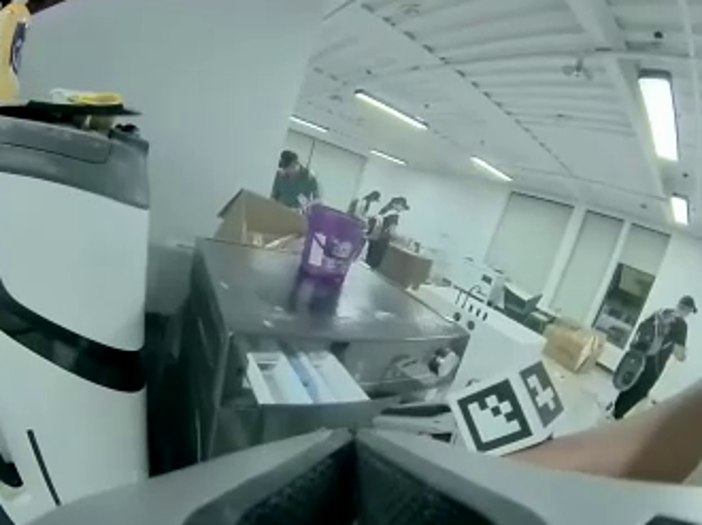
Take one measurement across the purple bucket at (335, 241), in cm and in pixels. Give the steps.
Actual size ≈ 14.2 cm
Edges: (308, 240), (360, 248)
Size in the image = √((360 − 308)² + (248 − 240)²) = 53 px
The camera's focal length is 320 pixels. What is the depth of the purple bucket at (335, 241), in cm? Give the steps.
Depth = focal length × actual size ÷ size in the image = 320 × 14.2 ÷ 53 = 85.7 cm
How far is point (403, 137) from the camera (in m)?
5.53
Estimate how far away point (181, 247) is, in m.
1.31
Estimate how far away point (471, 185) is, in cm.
638.7
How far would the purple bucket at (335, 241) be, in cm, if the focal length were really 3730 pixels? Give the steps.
Depth = focal length × actual size ÷ size in the image = 3730 × 14.2 ÷ 53 = 999.4 cm
